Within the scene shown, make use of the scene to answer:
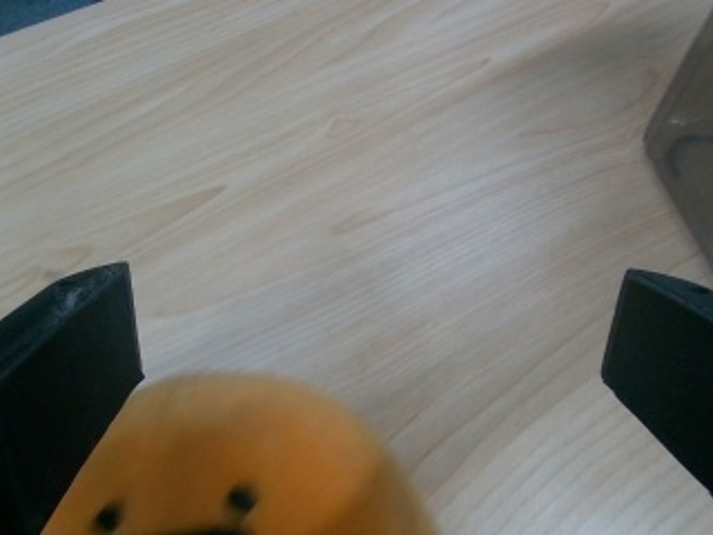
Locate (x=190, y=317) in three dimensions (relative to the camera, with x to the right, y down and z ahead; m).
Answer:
(-0.076, 0.023, 0.215)

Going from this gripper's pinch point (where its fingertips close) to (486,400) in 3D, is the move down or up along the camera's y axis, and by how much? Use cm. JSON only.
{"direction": "down", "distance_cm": 4.6}

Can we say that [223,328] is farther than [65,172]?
No

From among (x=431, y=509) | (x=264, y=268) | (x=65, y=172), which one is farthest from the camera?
(x=65, y=172)

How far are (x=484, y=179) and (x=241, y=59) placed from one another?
0.549 feet

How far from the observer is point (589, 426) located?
0.640ft

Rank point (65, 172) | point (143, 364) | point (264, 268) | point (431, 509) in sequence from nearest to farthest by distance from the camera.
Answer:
point (431, 509), point (143, 364), point (264, 268), point (65, 172)

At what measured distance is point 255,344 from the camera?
210 mm

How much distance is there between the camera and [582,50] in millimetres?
301

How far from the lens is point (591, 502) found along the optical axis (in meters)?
0.182

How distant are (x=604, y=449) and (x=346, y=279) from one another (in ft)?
0.406

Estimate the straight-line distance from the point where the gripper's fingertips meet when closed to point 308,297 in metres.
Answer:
0.109

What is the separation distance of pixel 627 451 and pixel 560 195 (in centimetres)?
12.1

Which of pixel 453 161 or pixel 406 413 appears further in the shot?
pixel 453 161

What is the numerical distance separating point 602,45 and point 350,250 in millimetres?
211

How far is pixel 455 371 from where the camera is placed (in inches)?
8.08

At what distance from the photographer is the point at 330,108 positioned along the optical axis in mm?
277

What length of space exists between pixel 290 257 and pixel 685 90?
24.2cm

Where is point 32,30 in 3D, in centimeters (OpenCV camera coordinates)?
(-22.0, -16.1, 31.2)

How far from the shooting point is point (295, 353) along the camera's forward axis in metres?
0.208

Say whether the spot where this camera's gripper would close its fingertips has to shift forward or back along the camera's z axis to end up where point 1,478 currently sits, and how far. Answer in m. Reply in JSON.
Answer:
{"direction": "back", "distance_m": 0.060}

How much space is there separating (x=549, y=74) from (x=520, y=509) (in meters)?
0.236

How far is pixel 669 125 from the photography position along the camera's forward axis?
10.68 inches

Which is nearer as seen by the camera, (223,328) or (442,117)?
(223,328)

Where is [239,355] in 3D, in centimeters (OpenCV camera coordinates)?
(-5.1, 3.8, 20.7)

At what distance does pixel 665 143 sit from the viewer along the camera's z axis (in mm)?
265

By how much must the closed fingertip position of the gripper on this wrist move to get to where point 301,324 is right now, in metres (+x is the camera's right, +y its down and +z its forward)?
(-0.027, 0.018, 0.100)
